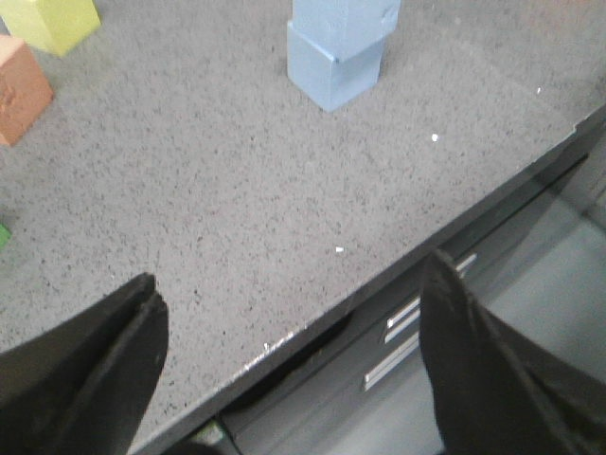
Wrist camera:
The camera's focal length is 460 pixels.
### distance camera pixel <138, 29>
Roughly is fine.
Roughly 48 cm

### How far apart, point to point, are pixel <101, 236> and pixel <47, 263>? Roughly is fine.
Roughly 4 cm

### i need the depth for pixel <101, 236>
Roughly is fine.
Roughly 34 cm

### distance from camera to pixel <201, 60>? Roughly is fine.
Roughly 45 cm

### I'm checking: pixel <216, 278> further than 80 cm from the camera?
No

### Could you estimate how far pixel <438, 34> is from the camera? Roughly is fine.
Roughly 48 cm

